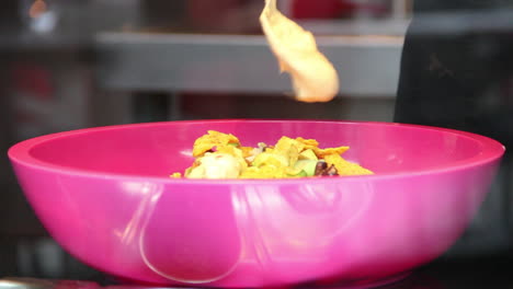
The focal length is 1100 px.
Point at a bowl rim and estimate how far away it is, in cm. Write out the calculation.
Position in the image: (47, 166)
Edge pixels: (8, 153), (503, 153)
Span in pixels = 503 - 8 = 495 px
Physical span ≈ 30.0 cm
Distance from the camera = focal length × physical span / span in pixels = 1100 × 30.0 / 495 = 66.7 cm
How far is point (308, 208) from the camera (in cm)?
61.9
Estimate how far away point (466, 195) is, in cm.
64.5
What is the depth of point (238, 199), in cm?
61.5
